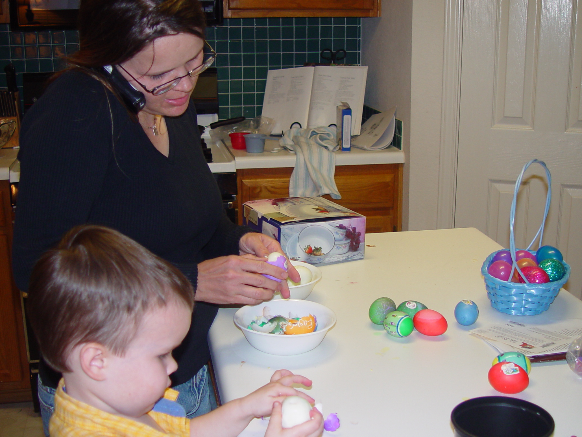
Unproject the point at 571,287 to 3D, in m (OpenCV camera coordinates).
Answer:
(1.20, 0.29, 2.56)

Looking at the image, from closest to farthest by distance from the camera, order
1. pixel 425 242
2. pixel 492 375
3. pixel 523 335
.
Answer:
pixel 492 375 → pixel 523 335 → pixel 425 242

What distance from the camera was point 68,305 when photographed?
2.43 feet

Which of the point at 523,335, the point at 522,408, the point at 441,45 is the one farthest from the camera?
the point at 441,45

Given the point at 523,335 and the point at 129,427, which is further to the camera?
the point at 523,335

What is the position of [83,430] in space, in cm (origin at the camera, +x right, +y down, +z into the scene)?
(-26, 27, 76)

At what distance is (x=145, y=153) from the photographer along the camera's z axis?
113 centimetres

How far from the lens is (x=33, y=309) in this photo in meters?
0.77

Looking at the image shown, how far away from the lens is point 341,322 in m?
1.21

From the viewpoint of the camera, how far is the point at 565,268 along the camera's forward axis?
4.13 feet

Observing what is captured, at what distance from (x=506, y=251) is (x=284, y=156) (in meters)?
1.32

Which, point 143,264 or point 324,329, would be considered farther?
point 324,329

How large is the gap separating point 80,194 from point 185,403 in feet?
1.65

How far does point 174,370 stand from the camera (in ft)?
2.65

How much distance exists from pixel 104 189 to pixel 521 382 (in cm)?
78

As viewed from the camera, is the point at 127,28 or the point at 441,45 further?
the point at 441,45

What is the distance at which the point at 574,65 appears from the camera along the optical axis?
2.35 metres

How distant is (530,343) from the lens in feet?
3.61

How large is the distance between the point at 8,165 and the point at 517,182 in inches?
76.0

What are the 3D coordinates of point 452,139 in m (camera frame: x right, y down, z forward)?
(0.67, -0.33, 2.51)

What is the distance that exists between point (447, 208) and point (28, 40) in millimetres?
2100

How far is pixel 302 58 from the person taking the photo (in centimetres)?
311

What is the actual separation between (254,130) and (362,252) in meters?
1.56
